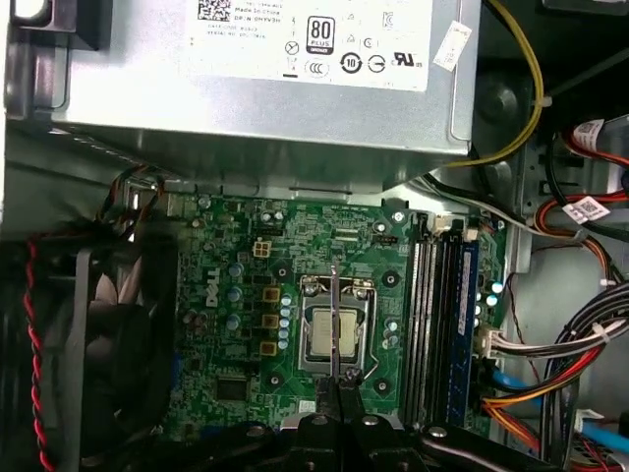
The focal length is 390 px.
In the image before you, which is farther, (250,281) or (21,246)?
(250,281)

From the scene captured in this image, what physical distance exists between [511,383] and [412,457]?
18.7cm

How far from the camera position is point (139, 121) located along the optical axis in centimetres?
12.3

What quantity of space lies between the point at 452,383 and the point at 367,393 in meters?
0.06

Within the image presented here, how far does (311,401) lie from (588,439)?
0.18 metres

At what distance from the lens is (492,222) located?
0.882 feet

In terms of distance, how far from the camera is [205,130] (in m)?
0.12

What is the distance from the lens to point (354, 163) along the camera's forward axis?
0.16 metres

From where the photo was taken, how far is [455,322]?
0.852ft

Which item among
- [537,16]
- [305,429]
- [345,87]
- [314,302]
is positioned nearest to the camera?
[305,429]

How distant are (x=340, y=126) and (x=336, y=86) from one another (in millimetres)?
13

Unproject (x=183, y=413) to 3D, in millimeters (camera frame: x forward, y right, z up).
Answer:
(267, -90, -119)

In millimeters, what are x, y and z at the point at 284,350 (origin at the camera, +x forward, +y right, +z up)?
(269, -20, -75)

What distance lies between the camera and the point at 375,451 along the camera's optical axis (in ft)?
0.30

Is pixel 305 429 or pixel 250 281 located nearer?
pixel 305 429

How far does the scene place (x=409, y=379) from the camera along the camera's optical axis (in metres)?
0.27

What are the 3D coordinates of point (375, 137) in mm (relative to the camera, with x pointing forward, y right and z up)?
(126, 20, 34)

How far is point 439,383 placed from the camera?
26.7 cm

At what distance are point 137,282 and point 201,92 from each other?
10.2 cm

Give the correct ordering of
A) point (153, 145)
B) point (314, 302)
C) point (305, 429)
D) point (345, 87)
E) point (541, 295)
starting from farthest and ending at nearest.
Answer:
point (541, 295) → point (314, 302) → point (153, 145) → point (345, 87) → point (305, 429)

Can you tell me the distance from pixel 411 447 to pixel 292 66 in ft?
0.38

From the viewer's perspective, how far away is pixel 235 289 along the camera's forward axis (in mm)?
265

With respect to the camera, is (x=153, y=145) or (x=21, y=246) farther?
(x=153, y=145)
